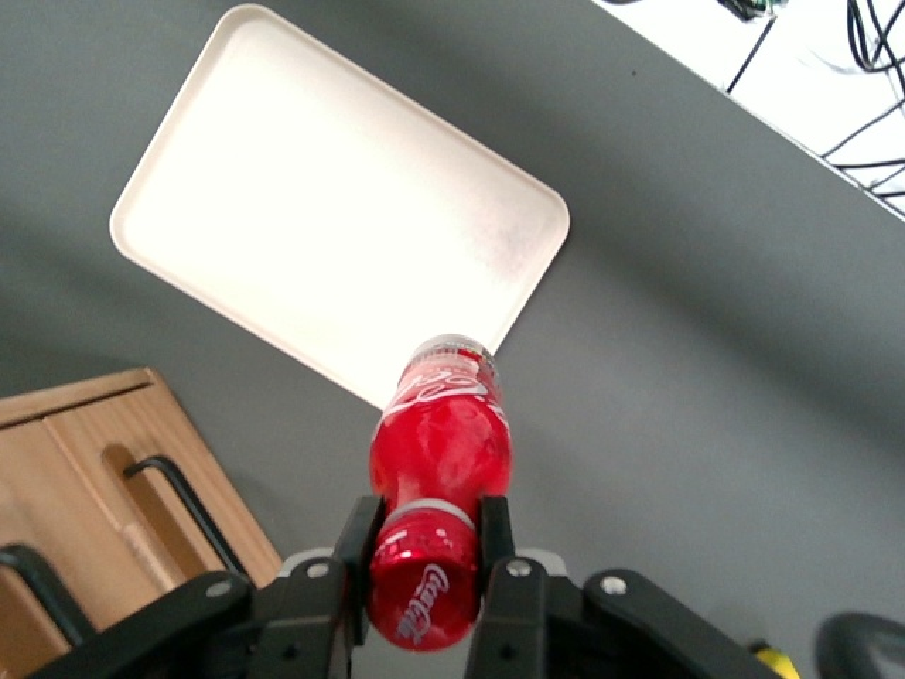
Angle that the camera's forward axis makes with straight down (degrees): 5
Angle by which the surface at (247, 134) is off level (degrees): 0
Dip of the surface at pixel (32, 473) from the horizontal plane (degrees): 84
